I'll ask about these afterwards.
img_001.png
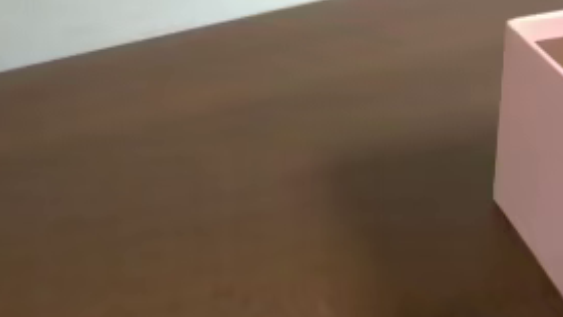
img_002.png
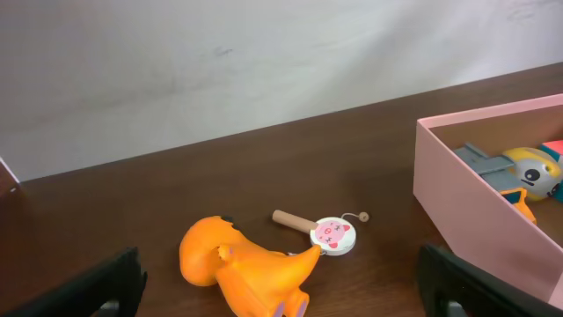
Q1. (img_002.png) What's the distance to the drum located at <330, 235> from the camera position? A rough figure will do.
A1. 31 cm

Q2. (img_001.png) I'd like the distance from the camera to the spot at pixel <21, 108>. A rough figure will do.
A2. 53 cm

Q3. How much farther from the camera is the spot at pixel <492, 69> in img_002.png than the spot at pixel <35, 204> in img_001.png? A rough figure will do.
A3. 21 cm

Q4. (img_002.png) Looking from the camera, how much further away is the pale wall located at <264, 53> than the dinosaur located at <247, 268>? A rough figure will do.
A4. 32 cm

